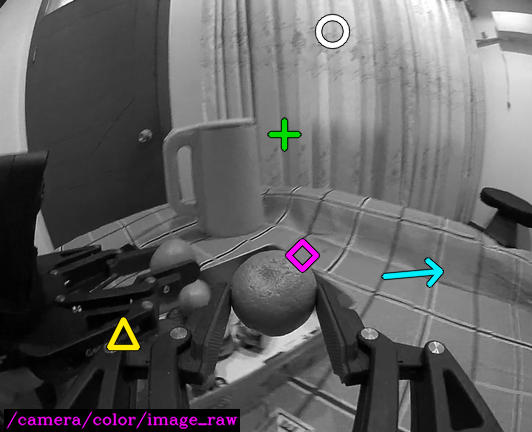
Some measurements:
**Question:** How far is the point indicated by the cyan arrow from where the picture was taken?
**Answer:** 268 millimetres

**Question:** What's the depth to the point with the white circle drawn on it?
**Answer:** 910 millimetres

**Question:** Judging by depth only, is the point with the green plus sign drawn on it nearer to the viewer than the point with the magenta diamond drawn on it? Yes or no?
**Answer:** no

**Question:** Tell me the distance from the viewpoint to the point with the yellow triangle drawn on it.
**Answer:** 85 millimetres

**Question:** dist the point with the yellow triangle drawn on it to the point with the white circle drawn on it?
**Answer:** 1389 millimetres

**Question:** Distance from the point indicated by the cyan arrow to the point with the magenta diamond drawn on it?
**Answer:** 222 millimetres

